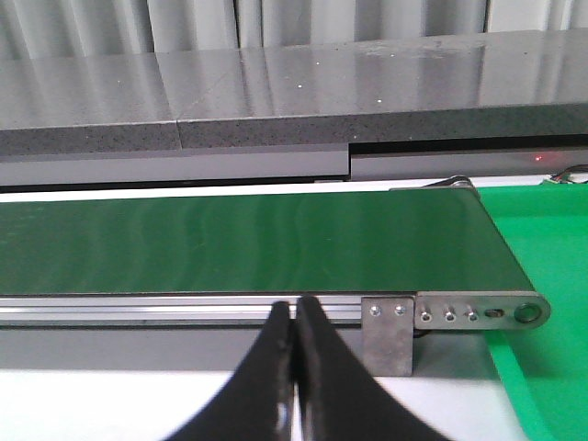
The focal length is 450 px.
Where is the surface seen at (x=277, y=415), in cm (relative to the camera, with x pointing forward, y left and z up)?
(6.7, 0.2, -3.0)

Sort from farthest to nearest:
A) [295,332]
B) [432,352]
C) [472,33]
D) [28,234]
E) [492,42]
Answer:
[472,33]
[492,42]
[28,234]
[432,352]
[295,332]

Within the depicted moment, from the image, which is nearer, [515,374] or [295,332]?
[295,332]

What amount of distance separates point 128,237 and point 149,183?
0.28 meters

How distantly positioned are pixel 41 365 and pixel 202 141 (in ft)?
1.08

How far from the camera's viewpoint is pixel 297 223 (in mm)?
380

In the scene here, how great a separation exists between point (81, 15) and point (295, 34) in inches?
21.64

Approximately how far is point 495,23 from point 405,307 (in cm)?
106.3

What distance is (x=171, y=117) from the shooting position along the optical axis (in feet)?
2.00

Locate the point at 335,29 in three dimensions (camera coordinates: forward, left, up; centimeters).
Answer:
(115.1, -11.3, 45.5)

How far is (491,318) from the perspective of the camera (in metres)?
0.29

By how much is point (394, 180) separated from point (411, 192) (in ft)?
0.66

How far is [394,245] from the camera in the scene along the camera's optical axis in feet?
1.11

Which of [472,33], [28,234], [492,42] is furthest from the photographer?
[472,33]

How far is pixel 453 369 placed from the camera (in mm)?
322

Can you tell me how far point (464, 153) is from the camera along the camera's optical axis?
594mm

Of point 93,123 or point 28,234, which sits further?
point 93,123

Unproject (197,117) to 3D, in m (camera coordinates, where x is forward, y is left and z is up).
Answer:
(0.601, 0.125, 0.123)

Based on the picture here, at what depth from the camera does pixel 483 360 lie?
0.33m

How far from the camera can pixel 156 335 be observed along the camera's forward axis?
375 millimetres

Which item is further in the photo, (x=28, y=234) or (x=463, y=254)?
(x=28, y=234)

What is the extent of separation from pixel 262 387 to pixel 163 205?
374 millimetres

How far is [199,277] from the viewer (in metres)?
0.32
